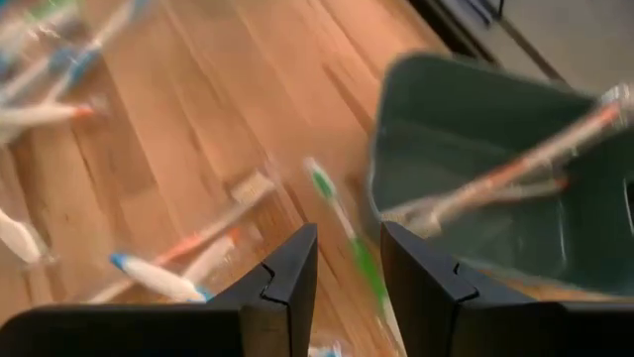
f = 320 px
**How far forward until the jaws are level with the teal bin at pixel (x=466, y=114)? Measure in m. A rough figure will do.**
0.18 meters

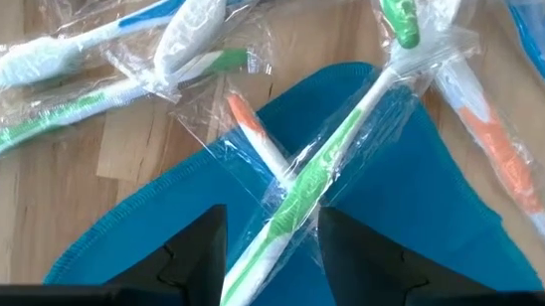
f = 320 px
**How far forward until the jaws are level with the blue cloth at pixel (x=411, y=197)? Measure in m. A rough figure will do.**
0.03 meters

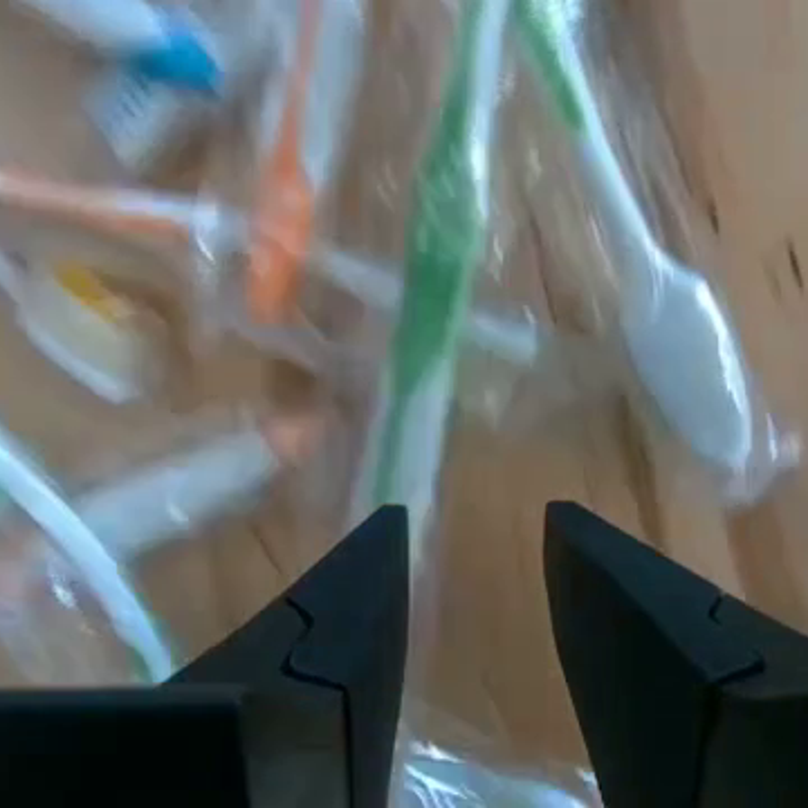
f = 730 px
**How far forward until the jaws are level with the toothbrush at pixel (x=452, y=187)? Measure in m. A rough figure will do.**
0.04 meters

